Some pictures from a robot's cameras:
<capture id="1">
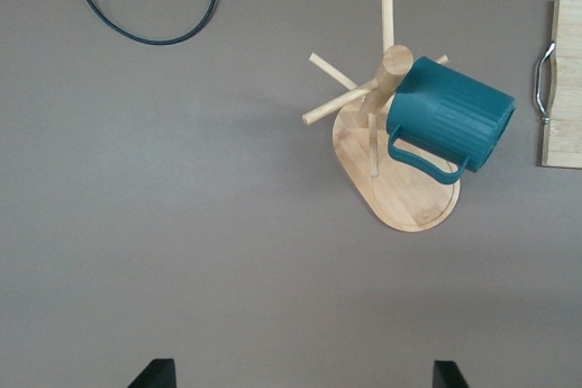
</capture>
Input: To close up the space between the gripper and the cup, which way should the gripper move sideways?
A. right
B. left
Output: A. right
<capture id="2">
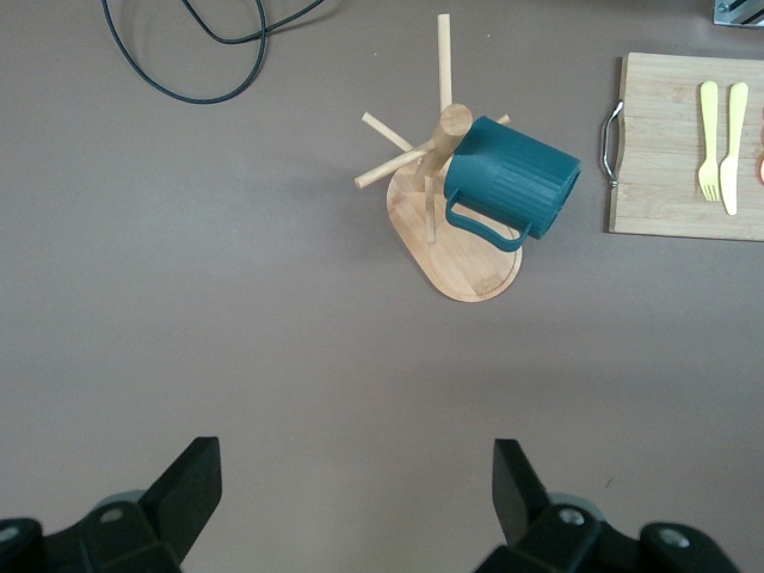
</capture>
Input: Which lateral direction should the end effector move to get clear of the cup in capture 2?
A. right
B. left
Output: B. left
